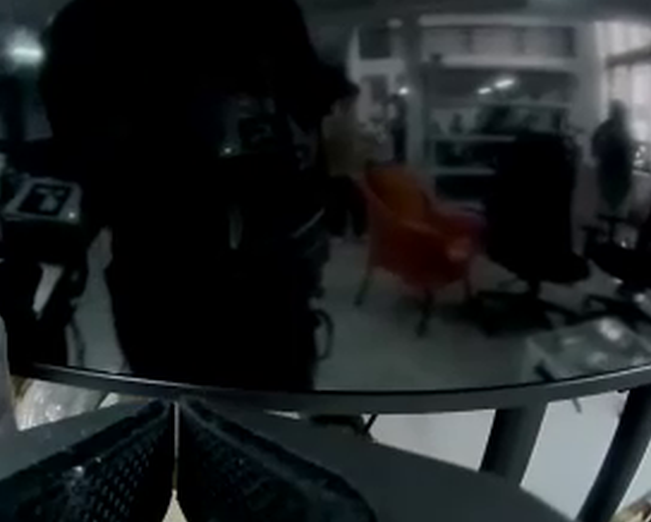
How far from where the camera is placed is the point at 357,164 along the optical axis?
0.184m

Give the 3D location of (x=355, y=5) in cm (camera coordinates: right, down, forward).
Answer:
(2.3, -12.4, 16.5)

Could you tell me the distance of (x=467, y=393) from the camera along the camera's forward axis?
0.722 ft

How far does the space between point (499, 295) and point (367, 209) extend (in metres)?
0.089

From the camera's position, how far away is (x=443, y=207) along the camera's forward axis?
194 mm

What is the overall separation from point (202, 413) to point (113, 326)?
132 mm

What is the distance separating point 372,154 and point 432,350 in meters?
0.111

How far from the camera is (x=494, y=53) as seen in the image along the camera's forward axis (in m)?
0.178

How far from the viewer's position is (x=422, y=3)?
0.168 metres

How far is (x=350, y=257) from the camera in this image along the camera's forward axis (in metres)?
0.195

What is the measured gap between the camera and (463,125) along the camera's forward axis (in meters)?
0.186

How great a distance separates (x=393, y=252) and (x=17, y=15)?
25.9 cm

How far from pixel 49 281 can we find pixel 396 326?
20.6 centimetres

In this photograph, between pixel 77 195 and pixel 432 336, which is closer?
pixel 77 195

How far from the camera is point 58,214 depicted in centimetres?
16.9

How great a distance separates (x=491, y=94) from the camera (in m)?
0.184

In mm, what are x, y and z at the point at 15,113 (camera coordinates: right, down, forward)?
(-175, -89, 149)

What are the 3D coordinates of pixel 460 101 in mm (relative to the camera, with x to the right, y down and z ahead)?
(72, -77, 183)

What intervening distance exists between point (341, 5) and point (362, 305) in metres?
0.153
